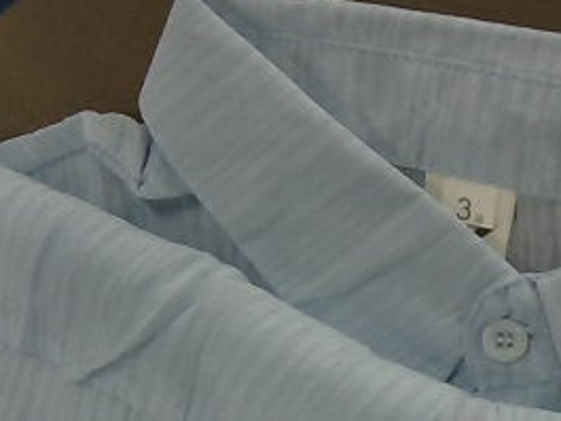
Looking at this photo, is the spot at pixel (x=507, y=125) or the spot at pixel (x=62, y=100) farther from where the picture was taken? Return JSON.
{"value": "spot at pixel (x=62, y=100)"}

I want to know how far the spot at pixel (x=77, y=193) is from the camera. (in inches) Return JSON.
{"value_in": 11.6}

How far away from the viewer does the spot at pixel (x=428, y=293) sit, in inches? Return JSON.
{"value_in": 9.4}

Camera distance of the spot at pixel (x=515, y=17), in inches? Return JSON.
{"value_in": 9.7}

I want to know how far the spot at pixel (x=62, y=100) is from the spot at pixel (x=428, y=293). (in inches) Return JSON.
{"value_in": 5.1}

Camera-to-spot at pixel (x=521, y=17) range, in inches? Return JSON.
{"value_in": 9.6}

